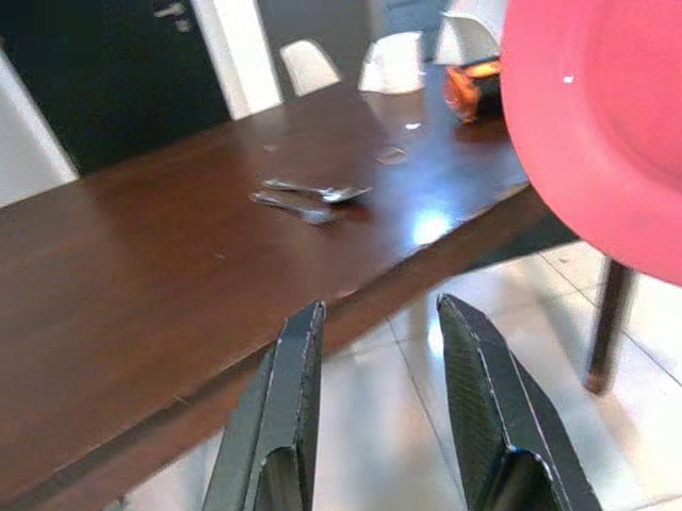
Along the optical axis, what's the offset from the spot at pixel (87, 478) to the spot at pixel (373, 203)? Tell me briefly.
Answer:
It's 20.3 cm deeper.
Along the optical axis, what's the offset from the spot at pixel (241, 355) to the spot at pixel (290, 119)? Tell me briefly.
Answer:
It's 56.9 cm deeper.
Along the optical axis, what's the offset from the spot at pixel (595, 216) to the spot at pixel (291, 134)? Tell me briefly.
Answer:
It's 60.2 cm deeper.
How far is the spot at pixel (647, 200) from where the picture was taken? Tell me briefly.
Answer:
I'd estimate 21.3 cm.
